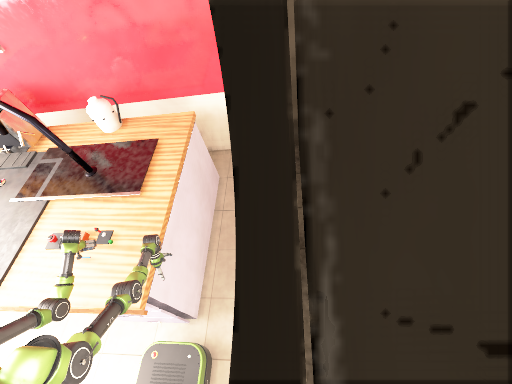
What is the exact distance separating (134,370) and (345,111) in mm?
2613

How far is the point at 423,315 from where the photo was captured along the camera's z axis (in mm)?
99

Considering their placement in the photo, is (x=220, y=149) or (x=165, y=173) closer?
(x=165, y=173)

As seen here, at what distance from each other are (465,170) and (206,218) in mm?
2584

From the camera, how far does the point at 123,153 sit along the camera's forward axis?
219.3cm

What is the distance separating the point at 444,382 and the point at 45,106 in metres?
3.610

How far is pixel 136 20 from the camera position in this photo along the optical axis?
199.5 centimetres

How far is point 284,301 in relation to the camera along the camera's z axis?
6.8 centimetres

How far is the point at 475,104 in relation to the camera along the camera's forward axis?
65mm

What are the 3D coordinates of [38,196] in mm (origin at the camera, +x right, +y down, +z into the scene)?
(-1728, 36, 2063)

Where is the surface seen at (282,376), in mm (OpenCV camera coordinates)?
(5, 37, 52)

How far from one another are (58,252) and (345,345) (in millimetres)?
2062

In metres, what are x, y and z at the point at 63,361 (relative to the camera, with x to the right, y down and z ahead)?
(-0.534, 0.470, 0.720)

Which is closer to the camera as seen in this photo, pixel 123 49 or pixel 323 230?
pixel 323 230

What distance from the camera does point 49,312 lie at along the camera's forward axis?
116.9 cm

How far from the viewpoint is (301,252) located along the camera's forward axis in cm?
241.4

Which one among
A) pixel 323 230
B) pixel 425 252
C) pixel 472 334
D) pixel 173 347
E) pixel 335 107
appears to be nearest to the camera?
pixel 472 334

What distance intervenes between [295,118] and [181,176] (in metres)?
1.479

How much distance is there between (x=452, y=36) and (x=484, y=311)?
7.4 centimetres

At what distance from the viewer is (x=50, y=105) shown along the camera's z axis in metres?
2.710

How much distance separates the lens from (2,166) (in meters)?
2.319

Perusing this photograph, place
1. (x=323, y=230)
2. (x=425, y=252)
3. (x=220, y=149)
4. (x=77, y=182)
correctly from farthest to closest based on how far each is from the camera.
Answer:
(x=220, y=149), (x=77, y=182), (x=323, y=230), (x=425, y=252)

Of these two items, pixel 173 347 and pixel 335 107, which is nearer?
pixel 335 107
